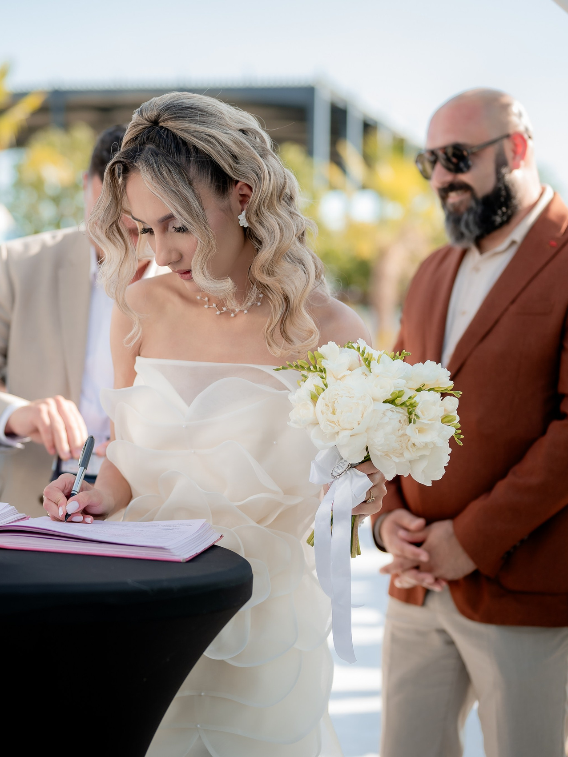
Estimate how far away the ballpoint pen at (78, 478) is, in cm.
223.0
